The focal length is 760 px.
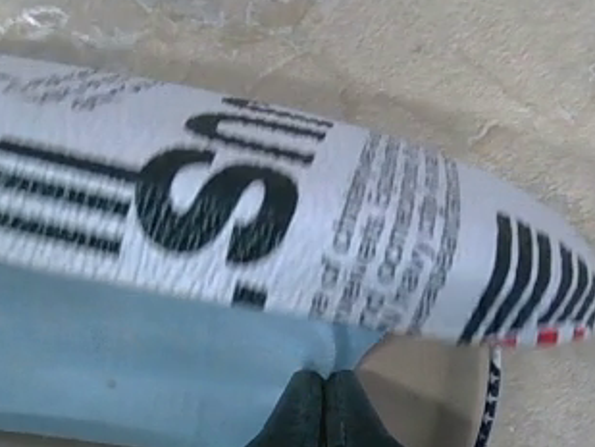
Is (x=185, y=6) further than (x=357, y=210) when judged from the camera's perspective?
Yes

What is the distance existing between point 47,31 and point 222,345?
0.068 metres

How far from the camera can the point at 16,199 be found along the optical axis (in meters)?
0.077

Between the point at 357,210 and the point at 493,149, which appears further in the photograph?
the point at 493,149

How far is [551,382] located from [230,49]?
93mm

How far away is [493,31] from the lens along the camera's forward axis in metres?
0.141

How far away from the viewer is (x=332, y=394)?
5.02 inches

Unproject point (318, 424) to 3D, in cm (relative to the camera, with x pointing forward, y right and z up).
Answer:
(11.2, 0.3, -3.0)

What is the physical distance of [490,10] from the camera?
0.140 m

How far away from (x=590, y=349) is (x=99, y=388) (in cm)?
10.1

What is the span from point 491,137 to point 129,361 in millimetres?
83

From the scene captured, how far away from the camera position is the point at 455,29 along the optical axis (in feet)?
0.464

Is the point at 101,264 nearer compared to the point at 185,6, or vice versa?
the point at 101,264

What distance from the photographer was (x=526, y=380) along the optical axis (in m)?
0.154

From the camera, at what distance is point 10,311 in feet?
0.493

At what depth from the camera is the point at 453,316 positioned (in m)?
0.091

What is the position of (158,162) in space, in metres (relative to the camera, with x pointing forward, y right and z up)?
(0.080, -0.014, 0.006)

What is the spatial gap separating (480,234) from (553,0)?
67mm

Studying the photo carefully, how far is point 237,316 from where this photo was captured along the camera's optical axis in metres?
0.147

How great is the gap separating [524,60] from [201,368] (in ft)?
0.281

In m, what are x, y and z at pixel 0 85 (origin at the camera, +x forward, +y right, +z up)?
(0.085, -0.032, 0.015)
